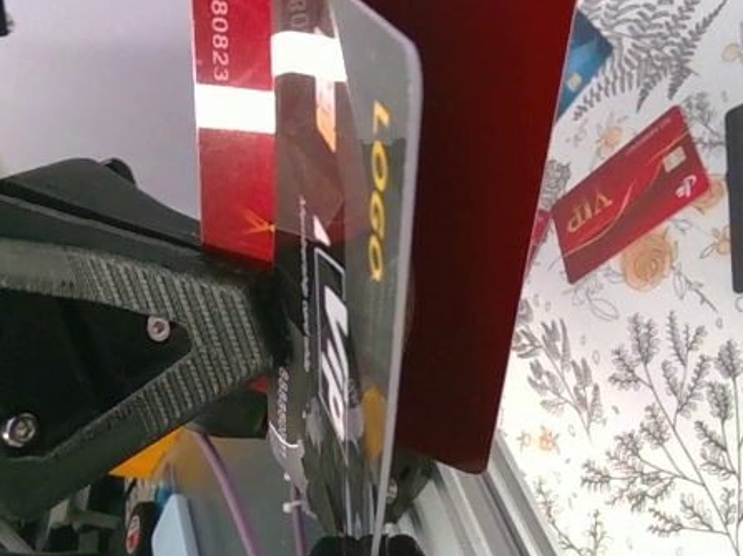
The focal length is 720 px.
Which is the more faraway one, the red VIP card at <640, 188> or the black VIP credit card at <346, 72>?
red VIP card
